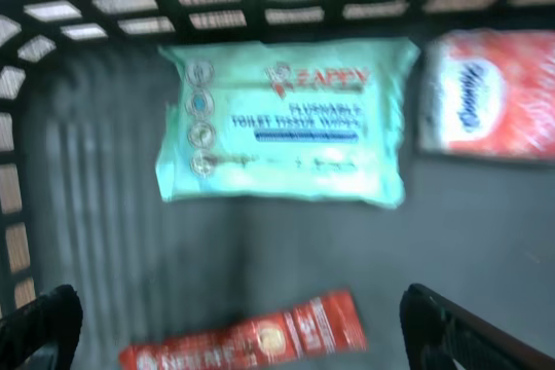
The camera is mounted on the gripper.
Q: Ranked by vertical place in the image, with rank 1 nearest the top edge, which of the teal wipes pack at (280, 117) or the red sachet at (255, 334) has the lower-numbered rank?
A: the teal wipes pack
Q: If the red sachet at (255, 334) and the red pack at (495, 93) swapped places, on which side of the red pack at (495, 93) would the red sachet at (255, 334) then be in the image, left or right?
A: right
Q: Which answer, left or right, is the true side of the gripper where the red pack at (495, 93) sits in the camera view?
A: right
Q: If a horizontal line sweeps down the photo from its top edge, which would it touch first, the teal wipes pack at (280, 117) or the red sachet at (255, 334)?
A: the teal wipes pack
